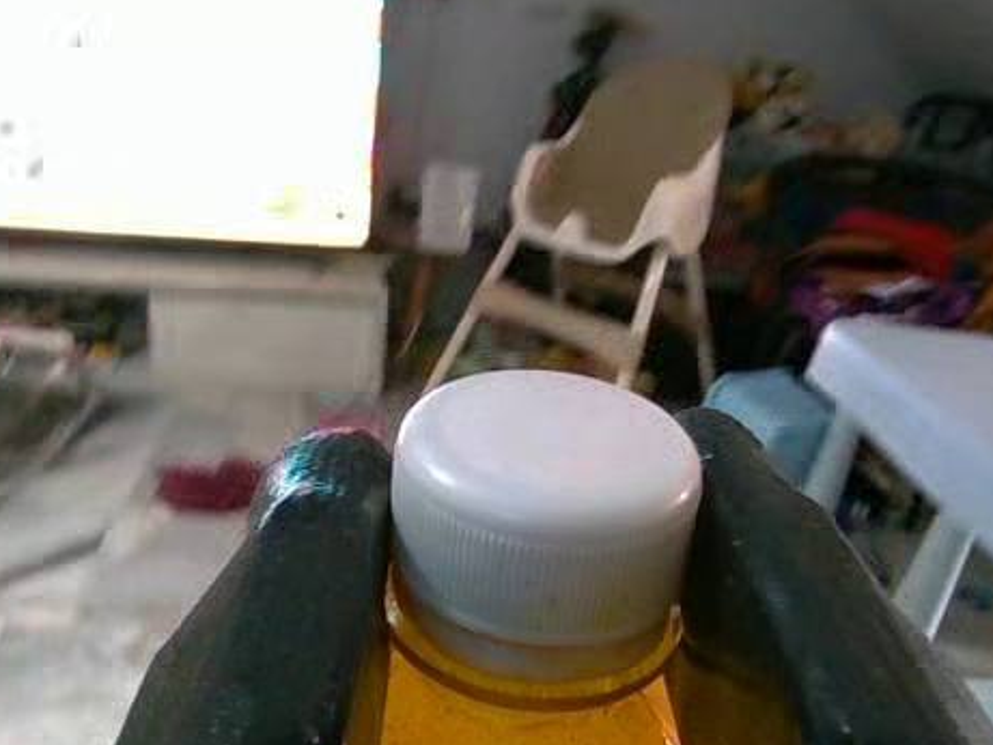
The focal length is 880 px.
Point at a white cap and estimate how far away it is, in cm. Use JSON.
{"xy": [546, 485], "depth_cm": 7.1}
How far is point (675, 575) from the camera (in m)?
0.076
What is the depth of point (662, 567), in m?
0.073
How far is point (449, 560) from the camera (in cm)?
7.2
